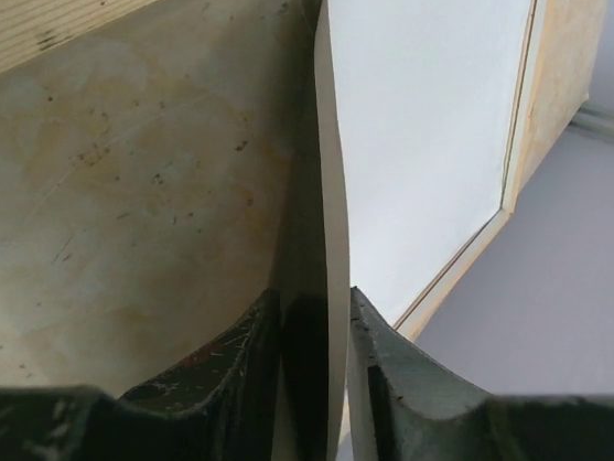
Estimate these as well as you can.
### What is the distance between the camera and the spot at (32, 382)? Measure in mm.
176 millimeters

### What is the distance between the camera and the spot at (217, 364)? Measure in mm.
86 millimeters

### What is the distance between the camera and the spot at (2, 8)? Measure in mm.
107 millimeters

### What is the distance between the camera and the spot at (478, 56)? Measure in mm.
324 millimeters

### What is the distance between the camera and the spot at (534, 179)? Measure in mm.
605 millimeters

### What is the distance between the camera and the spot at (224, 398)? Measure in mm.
68 millimeters

